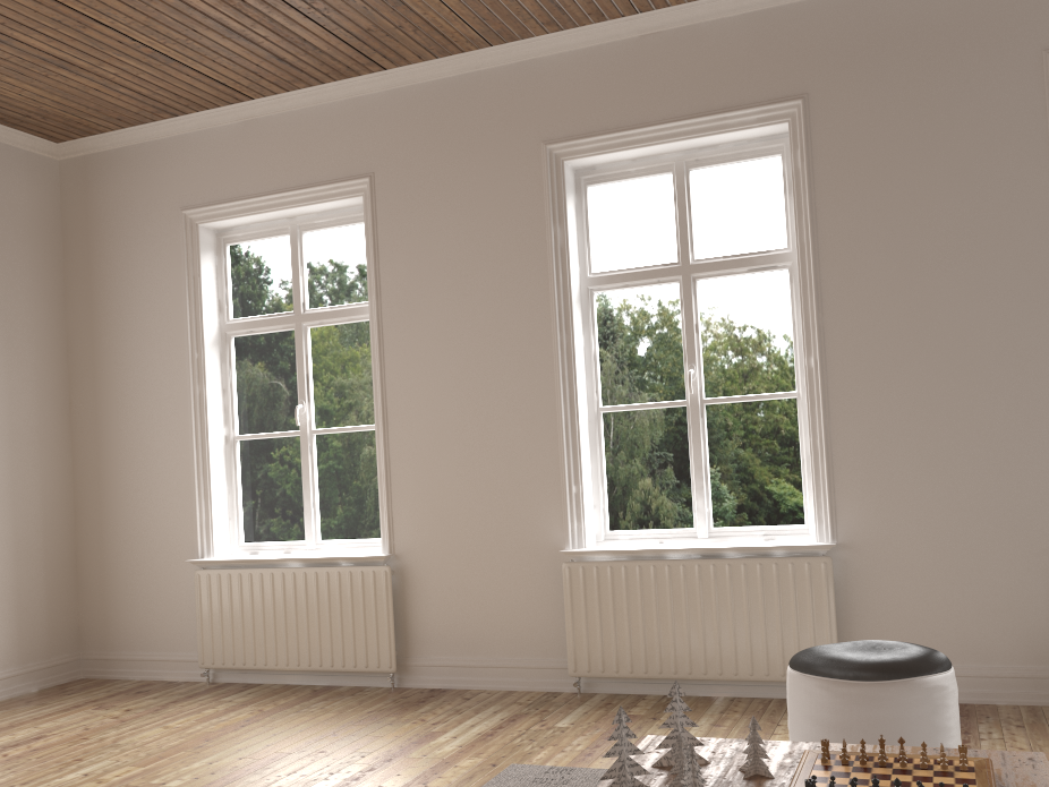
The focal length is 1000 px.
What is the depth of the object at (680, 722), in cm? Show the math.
Opposite edges: (678, 682), (661, 768)
Physical size ~ 21.9 cm
Apparent size = sqrt((678 - 661)**2 + (768 - 682)**2) = 88 px
Depth = focal length * physical size / apparent size = 1000 * 21.9 / 88 = 248.9 cm
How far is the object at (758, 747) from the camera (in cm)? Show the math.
Opposite edges: (753, 717), (769, 778)
Physical size ~ 15.2 cm
Apparent size = sqrt((769 - 753)**2 + (778 - 717)**2) = 63 px
Depth = focal length * physical size / apparent size = 1000 * 15.2 / 63 = 241.3 cm
